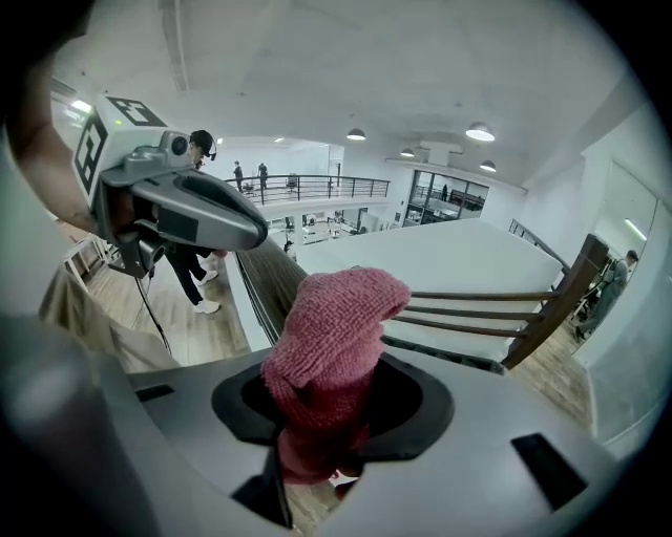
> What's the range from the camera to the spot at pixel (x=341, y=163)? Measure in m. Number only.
5.89
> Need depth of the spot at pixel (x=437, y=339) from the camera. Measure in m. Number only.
1.52
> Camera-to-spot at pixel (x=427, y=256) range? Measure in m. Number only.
1.50
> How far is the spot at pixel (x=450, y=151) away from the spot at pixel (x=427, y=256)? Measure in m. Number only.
5.46
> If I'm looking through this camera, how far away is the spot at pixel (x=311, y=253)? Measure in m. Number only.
3.56
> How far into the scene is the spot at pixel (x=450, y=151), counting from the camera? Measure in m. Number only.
4.01
